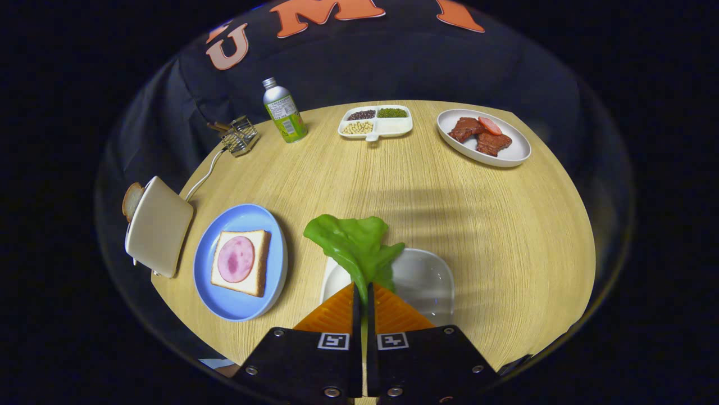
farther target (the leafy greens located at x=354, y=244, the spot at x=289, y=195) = the spot at x=289, y=195
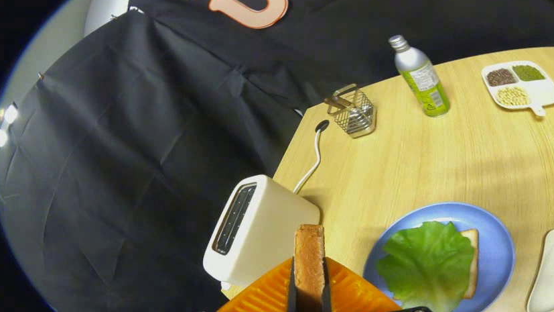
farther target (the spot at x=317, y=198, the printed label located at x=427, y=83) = the spot at x=317, y=198
